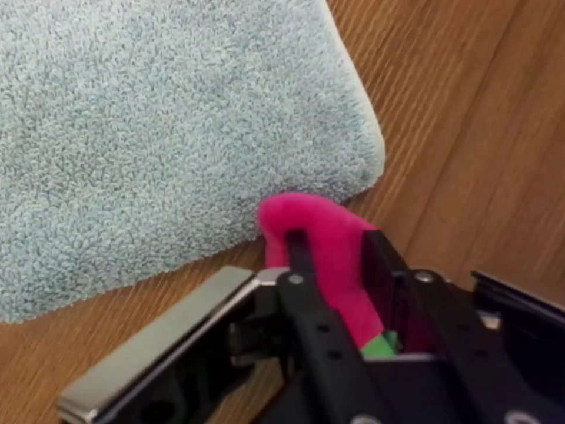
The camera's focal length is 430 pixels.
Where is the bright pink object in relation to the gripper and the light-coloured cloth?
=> The pink object is between the gripper's fingers, next to the edge of the cloth.
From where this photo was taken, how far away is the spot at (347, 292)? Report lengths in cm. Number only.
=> 17.1
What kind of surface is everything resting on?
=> A brown wood-grain surface
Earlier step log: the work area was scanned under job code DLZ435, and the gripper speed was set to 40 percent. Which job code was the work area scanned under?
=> The work area was scanned under job code DLZ435.
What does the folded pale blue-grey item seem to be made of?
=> Terry cloth fabric
